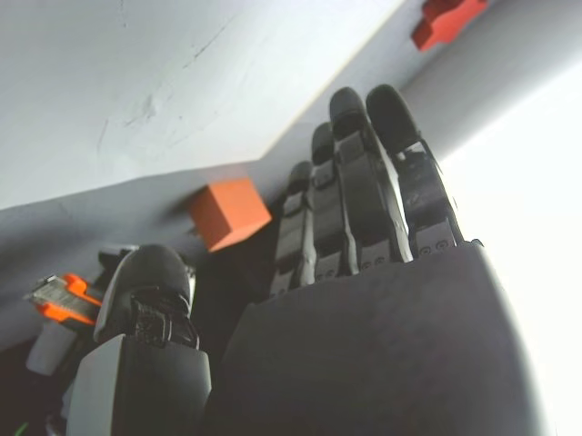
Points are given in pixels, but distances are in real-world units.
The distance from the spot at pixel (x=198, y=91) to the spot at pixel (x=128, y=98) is 4.0 centimetres.
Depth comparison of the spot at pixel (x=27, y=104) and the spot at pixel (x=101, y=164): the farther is the spot at pixel (x=101, y=164).
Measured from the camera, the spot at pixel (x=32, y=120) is 12.6 centimetres away.
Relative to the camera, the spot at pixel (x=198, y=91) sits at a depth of 17.4 centimetres.
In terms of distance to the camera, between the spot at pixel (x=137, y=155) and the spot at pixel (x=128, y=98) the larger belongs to the spot at pixel (x=137, y=155).
